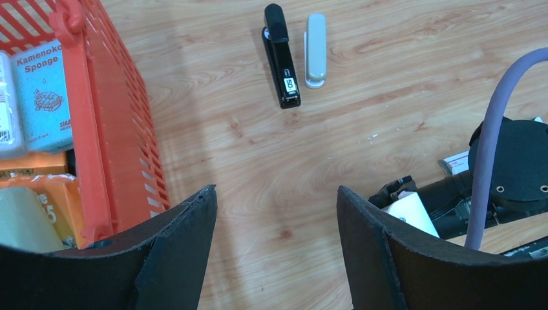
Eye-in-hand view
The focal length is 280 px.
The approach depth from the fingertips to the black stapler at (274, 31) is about 314 mm.
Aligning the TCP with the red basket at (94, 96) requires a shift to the left.
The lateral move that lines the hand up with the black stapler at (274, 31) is 6 mm left.
